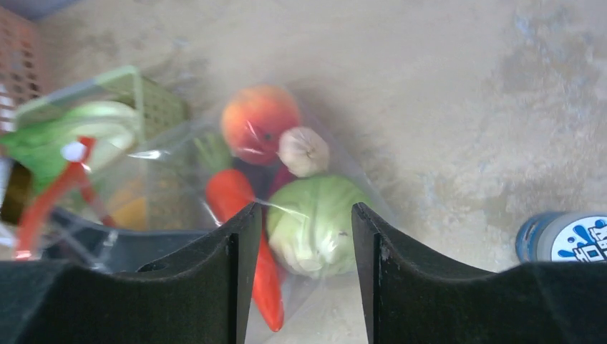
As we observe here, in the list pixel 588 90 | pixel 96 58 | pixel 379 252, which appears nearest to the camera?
pixel 379 252

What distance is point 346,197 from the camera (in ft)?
0.85

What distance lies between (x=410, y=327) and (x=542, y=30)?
13.51 inches

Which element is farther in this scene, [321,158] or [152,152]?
[152,152]

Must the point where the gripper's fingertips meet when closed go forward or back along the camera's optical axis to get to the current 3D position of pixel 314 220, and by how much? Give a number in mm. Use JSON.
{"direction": "forward", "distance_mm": 98}

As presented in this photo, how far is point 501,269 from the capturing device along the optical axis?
0.911 feet

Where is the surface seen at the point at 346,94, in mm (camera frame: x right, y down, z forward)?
(41, -90, 340)

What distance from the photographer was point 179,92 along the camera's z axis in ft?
1.35

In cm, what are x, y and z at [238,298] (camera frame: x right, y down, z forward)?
(-2.3, 3.9, 10.0)

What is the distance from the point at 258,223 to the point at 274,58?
0.28m

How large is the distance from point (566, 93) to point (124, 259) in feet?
1.27

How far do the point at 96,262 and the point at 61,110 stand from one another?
280 millimetres

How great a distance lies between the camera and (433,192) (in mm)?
302

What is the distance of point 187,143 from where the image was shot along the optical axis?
0.39 m

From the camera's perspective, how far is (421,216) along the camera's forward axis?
30.3 centimetres

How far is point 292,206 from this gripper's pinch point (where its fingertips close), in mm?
109

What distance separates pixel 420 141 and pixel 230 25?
281 mm

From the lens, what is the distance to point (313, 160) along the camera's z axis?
281 mm

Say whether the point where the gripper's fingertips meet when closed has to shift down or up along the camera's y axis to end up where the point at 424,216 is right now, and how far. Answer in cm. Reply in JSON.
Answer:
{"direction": "down", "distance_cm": 2.4}

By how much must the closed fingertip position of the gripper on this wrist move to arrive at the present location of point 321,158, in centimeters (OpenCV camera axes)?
(1.2, -3.2, 13.5)

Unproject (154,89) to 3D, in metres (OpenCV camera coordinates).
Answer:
(-0.176, -0.098, 0.350)

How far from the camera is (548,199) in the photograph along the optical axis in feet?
0.89

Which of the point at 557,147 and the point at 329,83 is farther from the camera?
the point at 329,83

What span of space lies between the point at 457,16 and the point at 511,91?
0.10 meters

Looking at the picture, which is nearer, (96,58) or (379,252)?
(379,252)

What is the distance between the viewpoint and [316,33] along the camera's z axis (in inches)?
14.13

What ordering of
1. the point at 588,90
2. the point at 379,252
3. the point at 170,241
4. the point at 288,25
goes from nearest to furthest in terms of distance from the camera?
the point at 379,252 → the point at 170,241 → the point at 588,90 → the point at 288,25
